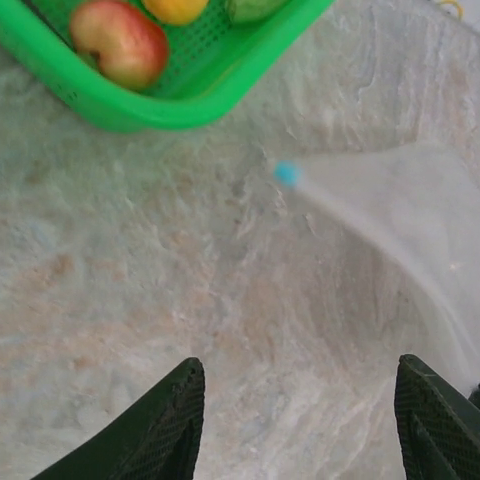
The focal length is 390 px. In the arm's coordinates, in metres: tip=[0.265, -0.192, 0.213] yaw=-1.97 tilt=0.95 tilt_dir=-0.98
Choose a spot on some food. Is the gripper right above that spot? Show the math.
Food: pixel (115, 37)
Going straight down, the gripper lands at: (110, 362)
Error right in the picture ≈ -0.031 m
Error up in the picture ≈ 0.195 m
Picture right, in the arm's axes = (cos(yaw), sin(yaw)) = (cos(-1.97), sin(-1.97)) = (-0.389, -0.921)
Picture up, in the arm's axes = (-sin(yaw), cos(yaw)) = (0.921, -0.389)
Move = error right · picture right + error up · picture up = -0.031 · (-0.389, -0.921) + 0.195 · (0.921, -0.389) = (0.192, -0.047) m
Target = tip + move = (0.265, -0.192) + (0.192, -0.047) = (0.457, -0.239) m
Length of the move = √(0.192² + (-0.047)²) = 0.198 m
Lined up (within 0.02 m)? 0.198 ≥ 0.02, so no
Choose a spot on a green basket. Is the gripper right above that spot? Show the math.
Green basket: pixel (189, 102)
Going straight down, the gripper lands at: (110, 362)
Error right in the picture ≈ 0.006 m
Error up in the picture ≈ 0.141 m
Picture right, in the arm's axes = (cos(yaw), sin(yaw)) = (cos(-1.97), sin(-1.97)) = (-0.389, -0.921)
Picture up, in the arm's axes = (-sin(yaw), cos(yaw)) = (0.921, -0.389)
Move = error right · picture right + error up · picture up = 0.006 · (-0.389, -0.921) + 0.141 · (0.921, -0.389) = (0.128, -0.060) m
Target = tip + move = (0.265, -0.192) + (0.128, -0.060) = (0.393, -0.252) m
Length of the move = √(0.128² + (-0.060)²) = 0.141 m
Lined up (within 0.02 m)? 0.141 ≥ 0.02, so no
